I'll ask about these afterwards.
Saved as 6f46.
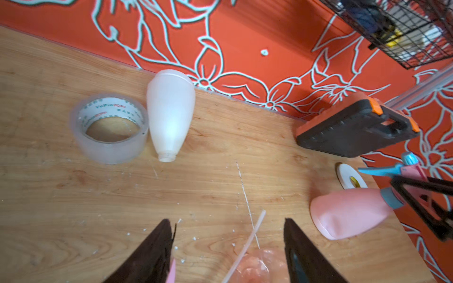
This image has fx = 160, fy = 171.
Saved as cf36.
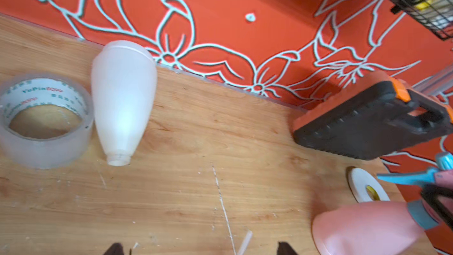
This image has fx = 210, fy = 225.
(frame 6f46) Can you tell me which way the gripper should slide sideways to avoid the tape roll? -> right
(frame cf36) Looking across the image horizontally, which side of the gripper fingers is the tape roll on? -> left
